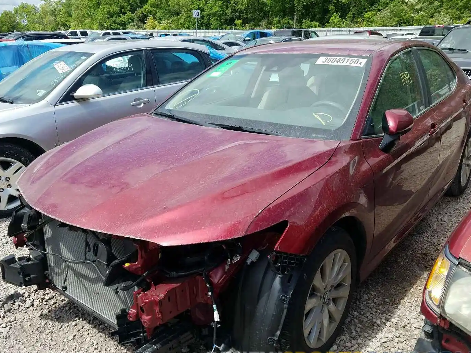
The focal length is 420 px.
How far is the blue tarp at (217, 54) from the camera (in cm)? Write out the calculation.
Edge pixels: (206, 46), (225, 56)
Actual size ≈ 37.4 cm
Size in pixels = √((225 - 206)² + (56 - 46)²) = 21 px
Distance from the camera = focal length × actual size / size in pixels = 420 × 37.4 / 21 = 748.0 cm
